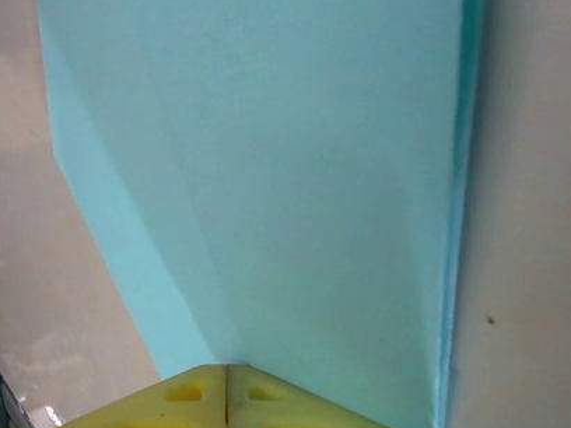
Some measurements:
Q1. What depth would a depth sensor at the camera report for the point at (427, 427)?
A1. 2.7 inches

Q2. Let me know whether the point at (564, 339) is farther from the camera than 3 inches. Reply YES or NO.
A2. NO

Q3. If I'm looking through this camera, how far away is the point at (258, 269)?
A3. 3.3 inches

Q4. In this image, which is closer: the point at (375, 164) or the point at (219, 253)?
A4. The point at (375, 164)

Q5. Which object has the greater depth, the point at (2, 252) or the point at (262, 203)?
A5. The point at (2, 252)

Q6. How distant is the point at (219, 253) from the point at (2, 252)?
A6. 5.9 inches

